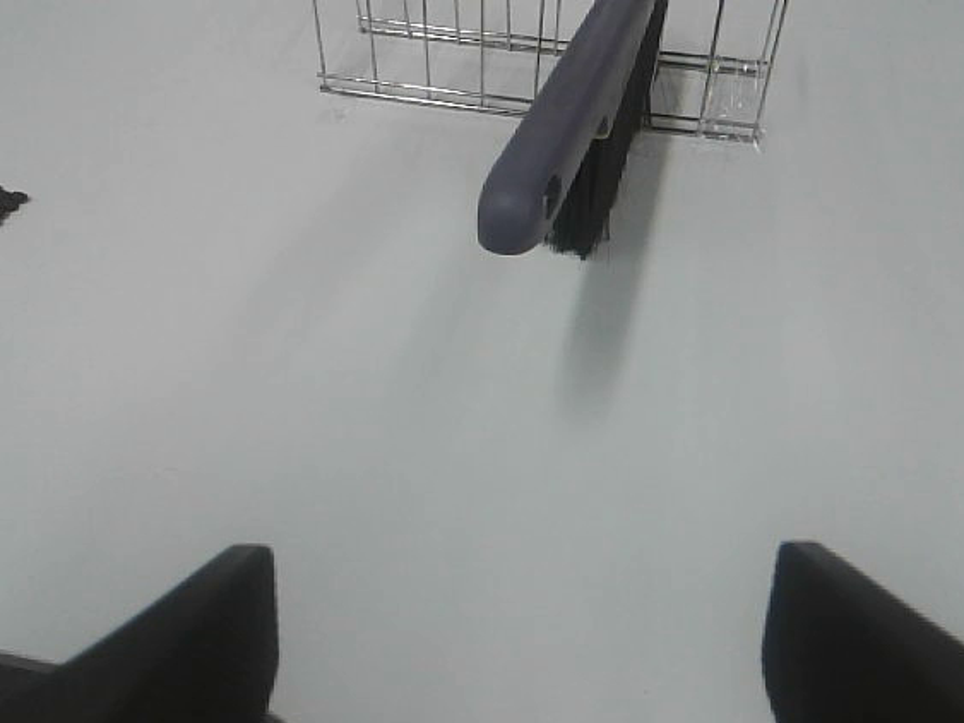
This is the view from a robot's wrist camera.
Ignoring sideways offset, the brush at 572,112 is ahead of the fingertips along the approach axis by 0.279 m.
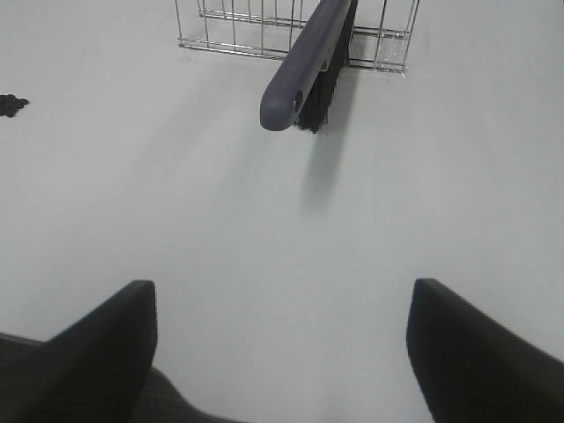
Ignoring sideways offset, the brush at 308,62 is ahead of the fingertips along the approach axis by 0.275 m.
